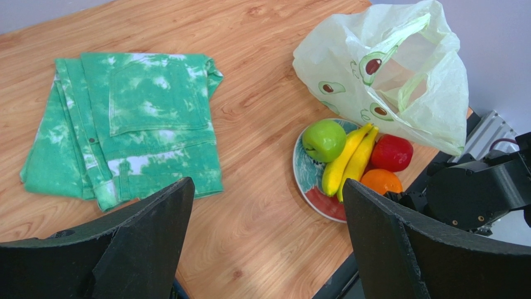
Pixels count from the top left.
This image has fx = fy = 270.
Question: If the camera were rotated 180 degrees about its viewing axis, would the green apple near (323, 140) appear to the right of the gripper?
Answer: no

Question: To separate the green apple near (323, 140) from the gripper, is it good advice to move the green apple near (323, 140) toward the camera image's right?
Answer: yes

